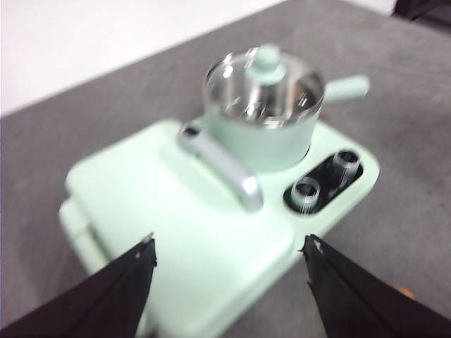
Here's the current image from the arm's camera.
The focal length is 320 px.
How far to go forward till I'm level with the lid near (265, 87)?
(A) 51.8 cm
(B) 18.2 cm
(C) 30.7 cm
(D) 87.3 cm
C
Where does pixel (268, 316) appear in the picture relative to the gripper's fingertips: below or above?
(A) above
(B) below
B
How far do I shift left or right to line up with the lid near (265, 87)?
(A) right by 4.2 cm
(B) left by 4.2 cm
A
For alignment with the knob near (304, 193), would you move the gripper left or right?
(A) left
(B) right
B
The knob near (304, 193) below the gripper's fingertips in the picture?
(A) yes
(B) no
B
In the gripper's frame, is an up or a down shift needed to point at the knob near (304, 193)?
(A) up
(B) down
B
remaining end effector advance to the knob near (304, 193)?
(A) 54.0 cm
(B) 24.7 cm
B
